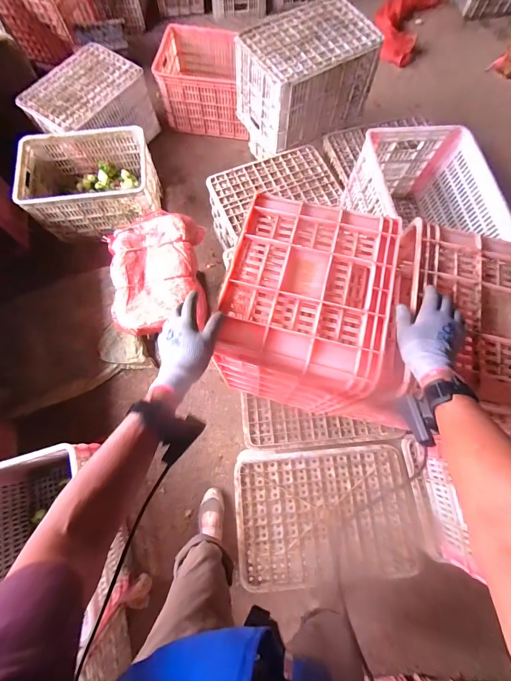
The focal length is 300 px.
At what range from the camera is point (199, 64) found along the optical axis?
5.138ft

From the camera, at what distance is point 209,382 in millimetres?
1244

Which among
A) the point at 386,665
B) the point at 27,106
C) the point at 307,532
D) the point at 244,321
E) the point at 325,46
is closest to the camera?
the point at 244,321

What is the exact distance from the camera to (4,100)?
4.292 ft

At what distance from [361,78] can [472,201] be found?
725 millimetres

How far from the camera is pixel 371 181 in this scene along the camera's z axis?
91.5 cm

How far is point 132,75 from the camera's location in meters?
1.371

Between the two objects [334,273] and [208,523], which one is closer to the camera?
[334,273]

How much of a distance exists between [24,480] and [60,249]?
1.030 metres

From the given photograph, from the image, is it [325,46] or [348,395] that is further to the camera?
[325,46]

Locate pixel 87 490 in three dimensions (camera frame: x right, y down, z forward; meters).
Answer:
(-0.177, 0.158, 0.312)

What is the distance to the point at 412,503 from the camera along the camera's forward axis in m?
0.886

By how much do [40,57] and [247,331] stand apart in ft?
7.572

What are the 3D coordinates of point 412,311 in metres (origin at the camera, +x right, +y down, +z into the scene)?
(0.263, -0.049, 0.496)

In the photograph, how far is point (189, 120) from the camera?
157.0 cm

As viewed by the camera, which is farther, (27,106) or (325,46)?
(27,106)

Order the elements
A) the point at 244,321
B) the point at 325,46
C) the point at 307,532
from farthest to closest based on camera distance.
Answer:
the point at 325,46
the point at 307,532
the point at 244,321

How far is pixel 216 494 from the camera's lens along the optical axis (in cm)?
109.0

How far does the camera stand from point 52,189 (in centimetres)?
136.9

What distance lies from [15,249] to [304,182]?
123.0 centimetres

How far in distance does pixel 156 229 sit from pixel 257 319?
83.5cm

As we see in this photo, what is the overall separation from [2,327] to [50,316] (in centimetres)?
16.5

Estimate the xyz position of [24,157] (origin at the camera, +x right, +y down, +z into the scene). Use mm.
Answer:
(-931, -739, 1192)
